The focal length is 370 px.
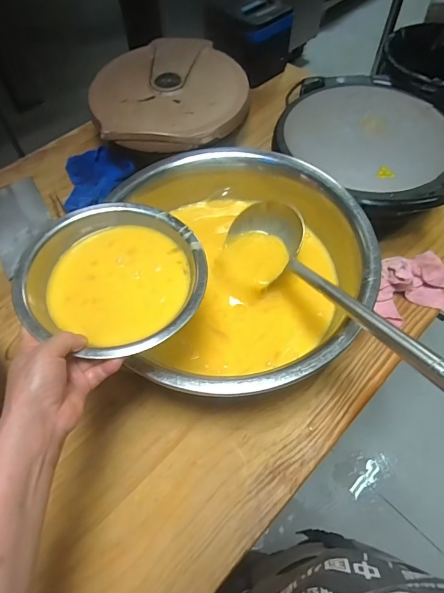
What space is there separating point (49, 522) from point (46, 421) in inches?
9.51

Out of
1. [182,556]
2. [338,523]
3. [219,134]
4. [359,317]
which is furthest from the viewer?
[338,523]

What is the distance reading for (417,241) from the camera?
0.655m

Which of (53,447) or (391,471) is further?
(391,471)

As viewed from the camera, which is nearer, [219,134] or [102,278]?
[102,278]

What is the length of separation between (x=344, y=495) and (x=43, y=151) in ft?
4.443

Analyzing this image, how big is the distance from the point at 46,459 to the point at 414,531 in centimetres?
133.1

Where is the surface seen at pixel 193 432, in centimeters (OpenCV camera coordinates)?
(-3.9, 18.4, 50.4)

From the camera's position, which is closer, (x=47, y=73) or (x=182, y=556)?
(x=182, y=556)

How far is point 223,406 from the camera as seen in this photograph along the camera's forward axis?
0.517 metres

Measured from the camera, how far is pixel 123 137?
0.626 meters

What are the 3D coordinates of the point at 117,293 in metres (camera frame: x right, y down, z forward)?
(-0.116, -0.003, 0.412)

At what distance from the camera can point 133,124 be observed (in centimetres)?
69.1

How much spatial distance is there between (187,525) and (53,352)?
0.278 meters

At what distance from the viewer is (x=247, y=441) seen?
1.607ft

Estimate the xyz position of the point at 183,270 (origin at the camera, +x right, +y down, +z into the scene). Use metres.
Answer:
(-0.043, -0.029, 0.423)

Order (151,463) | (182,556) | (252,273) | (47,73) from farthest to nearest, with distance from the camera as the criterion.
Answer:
(47,73), (252,273), (151,463), (182,556)

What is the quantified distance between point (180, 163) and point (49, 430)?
0.449 metres

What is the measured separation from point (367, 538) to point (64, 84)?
83.50 inches

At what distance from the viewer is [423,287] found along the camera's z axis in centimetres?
60.1

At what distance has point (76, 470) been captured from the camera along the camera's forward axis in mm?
481

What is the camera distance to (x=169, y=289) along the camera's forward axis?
1.360ft

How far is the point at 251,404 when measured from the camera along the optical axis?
0.516m
